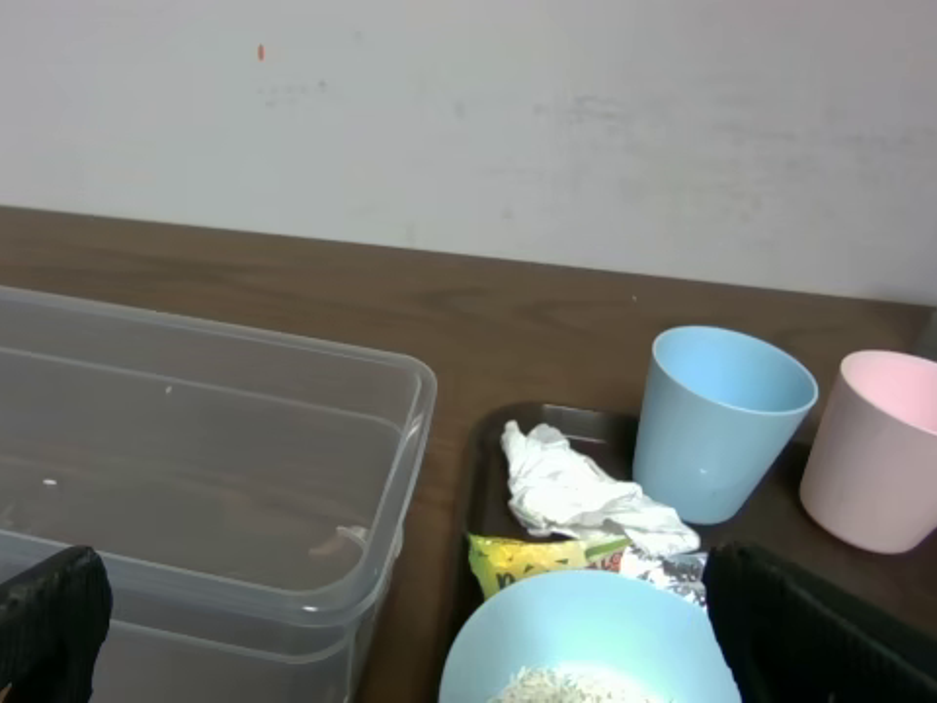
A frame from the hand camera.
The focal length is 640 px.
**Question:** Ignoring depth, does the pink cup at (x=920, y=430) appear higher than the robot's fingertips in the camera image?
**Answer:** Yes.

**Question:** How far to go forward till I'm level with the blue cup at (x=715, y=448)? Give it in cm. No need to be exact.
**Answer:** Roughly 17 centimeters.

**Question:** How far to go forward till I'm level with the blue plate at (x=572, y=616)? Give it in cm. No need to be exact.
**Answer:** Roughly 10 centimeters.

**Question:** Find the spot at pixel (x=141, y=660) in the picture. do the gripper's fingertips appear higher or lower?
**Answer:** Higher.

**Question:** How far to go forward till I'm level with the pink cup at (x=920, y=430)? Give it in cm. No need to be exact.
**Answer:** Roughly 16 centimeters.

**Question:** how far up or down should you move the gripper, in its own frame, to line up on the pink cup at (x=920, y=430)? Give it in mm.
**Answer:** Down by 77 millimeters.

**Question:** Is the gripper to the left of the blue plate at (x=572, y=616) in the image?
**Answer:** Yes.

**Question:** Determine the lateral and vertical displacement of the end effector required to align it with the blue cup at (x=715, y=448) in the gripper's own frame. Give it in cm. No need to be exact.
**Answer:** Right by 14 centimeters; down by 10 centimeters.

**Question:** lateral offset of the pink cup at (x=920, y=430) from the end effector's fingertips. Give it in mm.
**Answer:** Right by 220 millimeters.

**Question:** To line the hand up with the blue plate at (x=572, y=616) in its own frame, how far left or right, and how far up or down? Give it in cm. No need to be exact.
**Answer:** Right by 6 centimeters; down by 12 centimeters.

